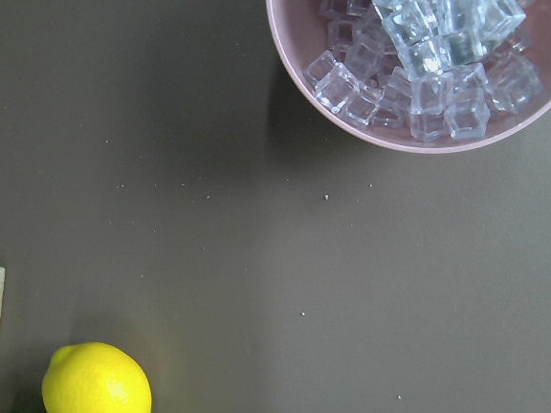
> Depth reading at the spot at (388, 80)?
about 29.7 cm
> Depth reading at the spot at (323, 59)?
about 30.8 cm
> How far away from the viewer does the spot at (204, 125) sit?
about 36.6 cm
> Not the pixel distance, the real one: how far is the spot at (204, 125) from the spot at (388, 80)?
about 15.3 cm
